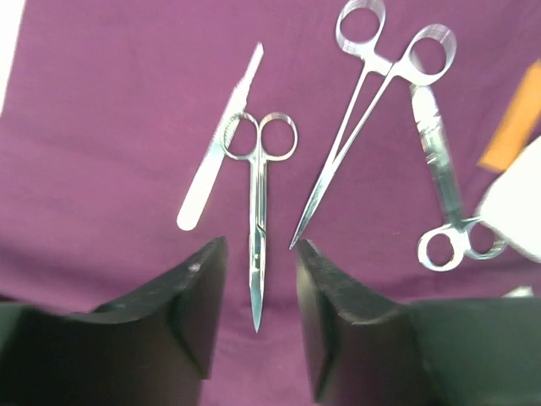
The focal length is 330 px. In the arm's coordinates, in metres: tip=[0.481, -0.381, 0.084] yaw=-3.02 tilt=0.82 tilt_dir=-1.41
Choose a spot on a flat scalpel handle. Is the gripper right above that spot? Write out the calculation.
Flat scalpel handle: pixel (215, 169)
Spot straight below the gripper: (268, 225)
Gap right in the picture ~ -0.034 m
Gap up in the picture ~ 0.036 m
Picture right, in the arm's axes = (cos(yaw), sin(yaw)) = (cos(-3.02), sin(-3.02)) = (-0.993, -0.121)
Picture up, in the arm's axes = (-sin(yaw), cos(yaw)) = (0.121, -0.993)
Move = gap right * picture right + gap up * picture up = -0.034 * (-0.993, -0.121) + 0.036 * (0.121, -0.993) = (0.038, -0.032) m
Goal = tip + move = (0.481, -0.381) + (0.038, -0.032) = (0.519, -0.413) m
Length of the move = sqrt(0.038**2 + (-0.032)**2) = 0.050 m
Lined up (within 0.02 m)? 0.050 >= 0.02, so no
